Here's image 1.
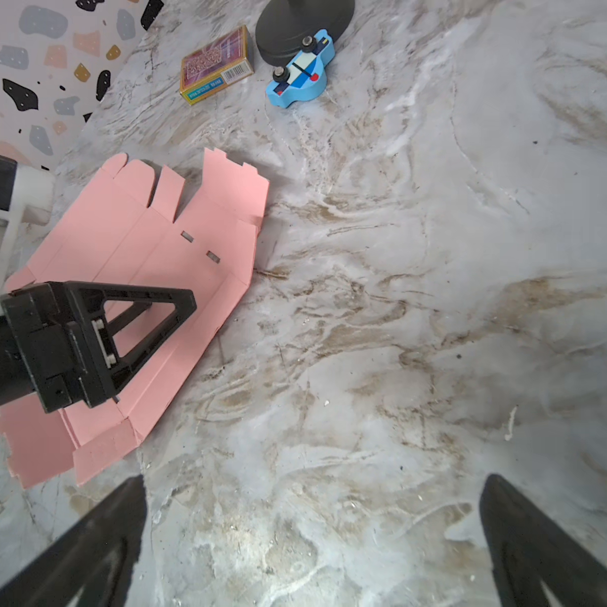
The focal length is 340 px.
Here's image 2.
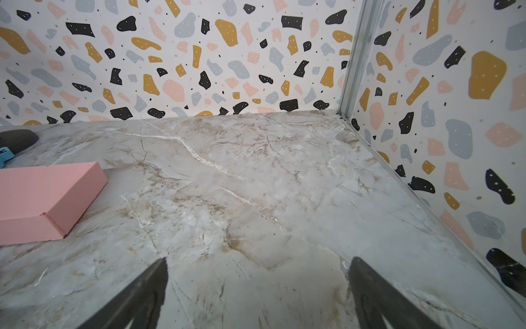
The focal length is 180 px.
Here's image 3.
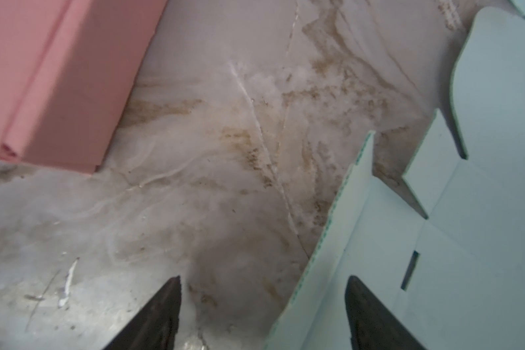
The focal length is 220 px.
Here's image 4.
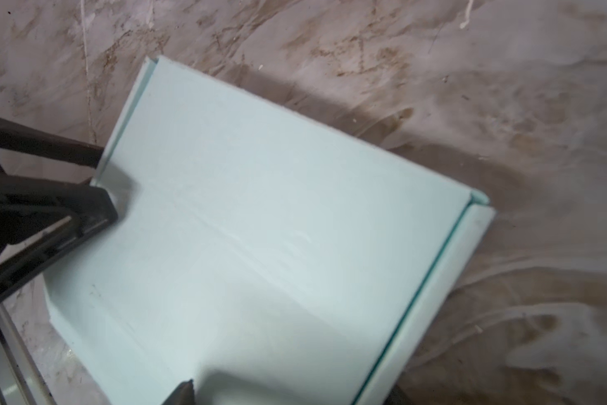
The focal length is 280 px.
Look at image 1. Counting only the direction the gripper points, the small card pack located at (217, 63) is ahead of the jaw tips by 39.8cm.
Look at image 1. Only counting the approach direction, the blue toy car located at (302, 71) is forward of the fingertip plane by 32.6cm.
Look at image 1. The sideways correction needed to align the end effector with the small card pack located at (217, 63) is 10.4cm to the left.
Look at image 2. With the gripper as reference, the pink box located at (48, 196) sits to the left.
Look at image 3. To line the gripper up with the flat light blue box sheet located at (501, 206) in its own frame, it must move 0.7cm up.
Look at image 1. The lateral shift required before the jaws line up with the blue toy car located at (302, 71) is 0.6cm to the left.
